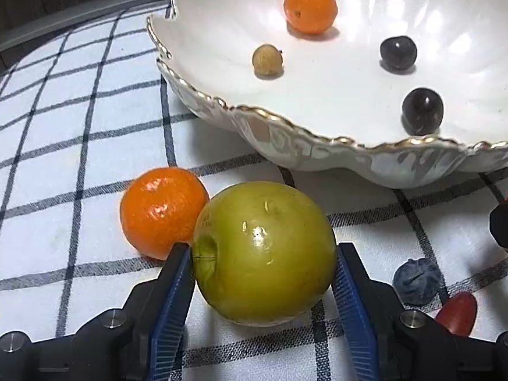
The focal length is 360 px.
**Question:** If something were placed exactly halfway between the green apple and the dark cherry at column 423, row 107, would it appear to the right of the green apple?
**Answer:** yes

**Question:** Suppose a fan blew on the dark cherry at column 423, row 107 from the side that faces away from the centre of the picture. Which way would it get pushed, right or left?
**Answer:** left

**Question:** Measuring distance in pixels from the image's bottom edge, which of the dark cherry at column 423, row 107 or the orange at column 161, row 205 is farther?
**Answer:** the dark cherry

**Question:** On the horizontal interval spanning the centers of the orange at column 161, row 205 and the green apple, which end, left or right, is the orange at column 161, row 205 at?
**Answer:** left

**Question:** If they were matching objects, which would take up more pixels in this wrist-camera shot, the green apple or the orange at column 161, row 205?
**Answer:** the green apple

